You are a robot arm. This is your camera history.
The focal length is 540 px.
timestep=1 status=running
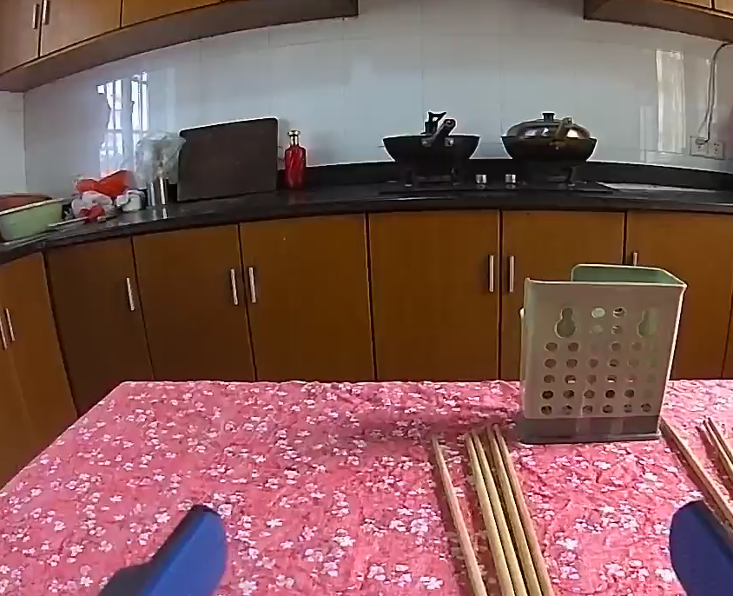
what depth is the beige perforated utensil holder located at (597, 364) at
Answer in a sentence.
It's roughly 0.39 m from the lens.
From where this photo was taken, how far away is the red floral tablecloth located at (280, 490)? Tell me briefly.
Looks like 0.38 m.
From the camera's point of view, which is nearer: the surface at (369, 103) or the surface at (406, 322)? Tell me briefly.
The surface at (406, 322), it seems.
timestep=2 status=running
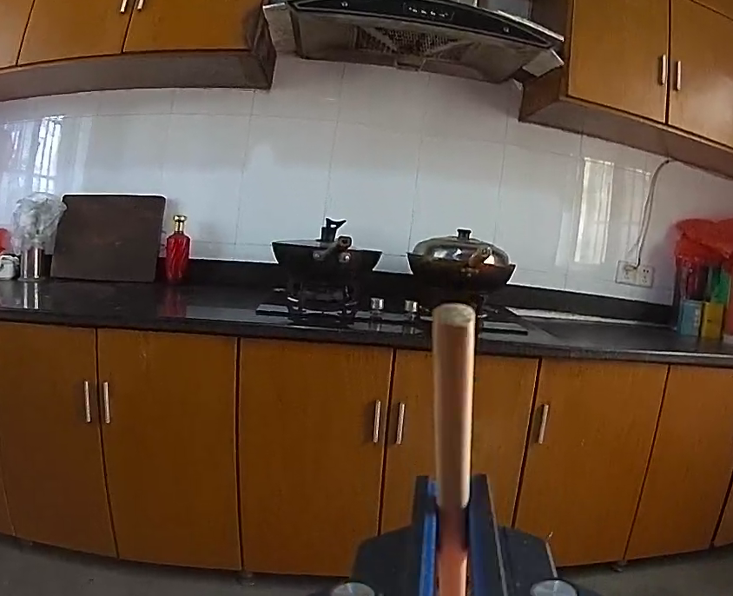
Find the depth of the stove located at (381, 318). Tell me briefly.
1.35 m from the camera.
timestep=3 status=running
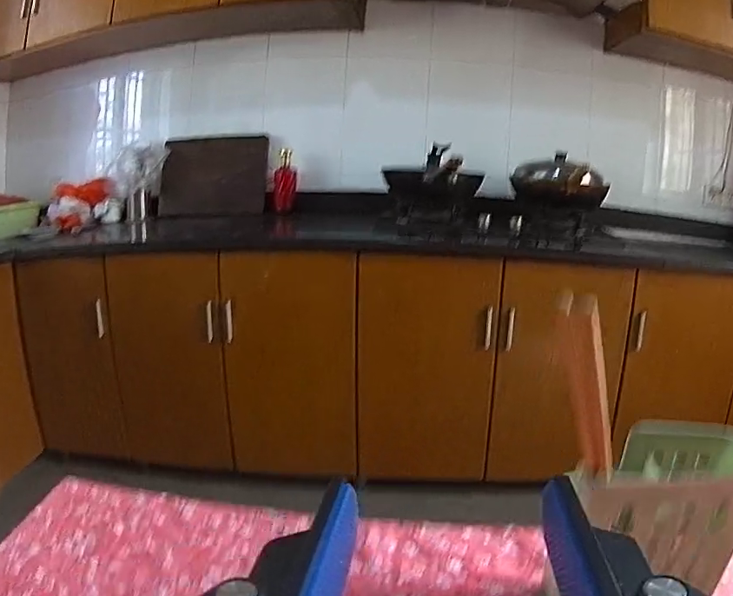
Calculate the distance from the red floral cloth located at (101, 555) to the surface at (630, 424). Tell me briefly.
roughly 1.43 m
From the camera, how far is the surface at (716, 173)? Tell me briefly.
1.70 m, roughly.
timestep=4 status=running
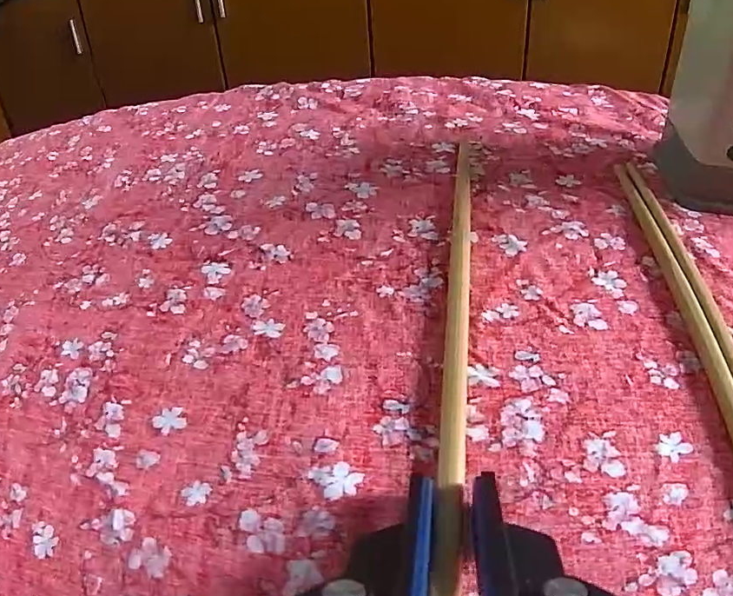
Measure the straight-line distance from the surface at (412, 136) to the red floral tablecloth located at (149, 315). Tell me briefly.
Roughly 0.14 m in a straight line.
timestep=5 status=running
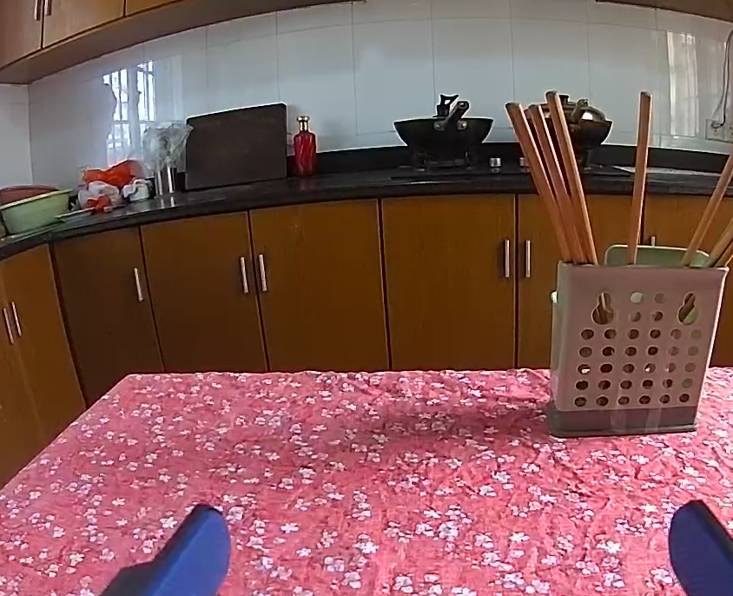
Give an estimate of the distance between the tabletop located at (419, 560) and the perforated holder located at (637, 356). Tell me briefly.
Best guess: 0.22 m.
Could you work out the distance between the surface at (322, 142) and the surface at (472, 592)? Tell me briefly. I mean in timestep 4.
Approximately 0.21 m.
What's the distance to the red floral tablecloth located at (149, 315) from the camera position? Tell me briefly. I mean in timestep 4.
Somewhere near 0.18 m.
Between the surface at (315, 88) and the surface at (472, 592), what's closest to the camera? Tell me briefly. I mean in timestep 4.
The surface at (472, 592), it seems.
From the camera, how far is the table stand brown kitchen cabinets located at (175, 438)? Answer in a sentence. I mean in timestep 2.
The depth is 1.23 m.
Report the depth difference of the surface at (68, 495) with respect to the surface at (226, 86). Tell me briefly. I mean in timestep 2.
Looks like -0.43 m.
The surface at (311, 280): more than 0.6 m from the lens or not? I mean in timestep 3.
yes
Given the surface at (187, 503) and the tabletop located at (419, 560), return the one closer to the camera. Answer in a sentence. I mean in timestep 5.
The tabletop located at (419, 560) is closer to the camera.
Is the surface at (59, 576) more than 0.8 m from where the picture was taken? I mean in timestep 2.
yes
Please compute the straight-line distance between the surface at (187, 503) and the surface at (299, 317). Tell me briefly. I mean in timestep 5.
1.20 m or so.
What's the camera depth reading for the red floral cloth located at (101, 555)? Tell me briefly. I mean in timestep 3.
0.37 m from the camera.
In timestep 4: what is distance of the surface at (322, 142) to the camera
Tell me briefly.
Roughly 0.25 m from the viewpoint.
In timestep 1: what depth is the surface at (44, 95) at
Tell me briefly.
Looks like 2.03 m.
